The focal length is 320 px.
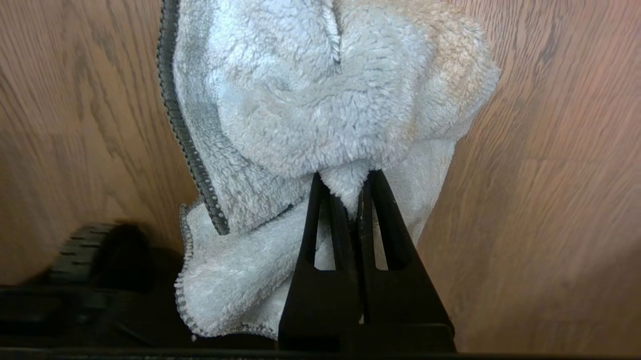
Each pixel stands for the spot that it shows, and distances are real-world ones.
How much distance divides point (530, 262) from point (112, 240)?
64.8 centimetres

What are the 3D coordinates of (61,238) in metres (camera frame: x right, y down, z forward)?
(-0.439, 0.094, 0.532)

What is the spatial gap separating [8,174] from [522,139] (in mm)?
752

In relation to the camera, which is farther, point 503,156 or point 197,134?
point 503,156

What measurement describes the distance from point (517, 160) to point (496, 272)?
7.80 inches

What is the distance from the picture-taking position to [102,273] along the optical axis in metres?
0.425

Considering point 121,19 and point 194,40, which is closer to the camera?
point 194,40

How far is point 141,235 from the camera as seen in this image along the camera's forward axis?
513 mm

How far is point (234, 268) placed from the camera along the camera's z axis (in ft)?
0.372

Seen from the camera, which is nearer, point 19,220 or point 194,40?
point 194,40

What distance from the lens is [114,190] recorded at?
49.2cm

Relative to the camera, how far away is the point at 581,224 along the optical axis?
0.492 m

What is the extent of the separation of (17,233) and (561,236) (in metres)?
0.887

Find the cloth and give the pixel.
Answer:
(320, 100)

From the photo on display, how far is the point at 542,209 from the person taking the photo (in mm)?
479

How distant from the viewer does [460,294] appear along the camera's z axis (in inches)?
21.49

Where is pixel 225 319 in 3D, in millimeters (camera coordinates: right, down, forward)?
(-33, 47, 109)

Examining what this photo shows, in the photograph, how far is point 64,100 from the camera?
43.5 cm
